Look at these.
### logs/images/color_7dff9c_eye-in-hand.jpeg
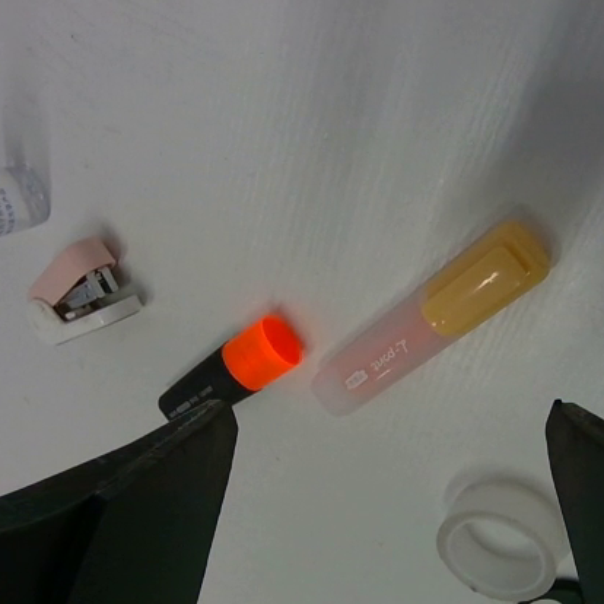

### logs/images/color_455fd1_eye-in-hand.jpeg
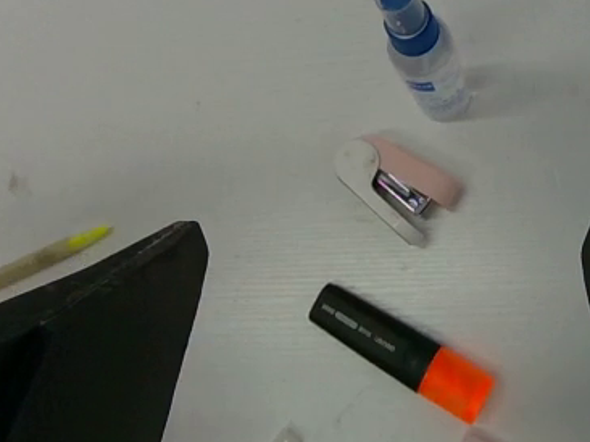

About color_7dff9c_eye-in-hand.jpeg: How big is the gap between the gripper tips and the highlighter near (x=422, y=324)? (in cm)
7.0
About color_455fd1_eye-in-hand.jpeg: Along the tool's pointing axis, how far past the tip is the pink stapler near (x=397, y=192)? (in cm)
12.8
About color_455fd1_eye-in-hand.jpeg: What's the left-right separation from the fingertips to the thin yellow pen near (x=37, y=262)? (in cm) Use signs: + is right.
-23.0
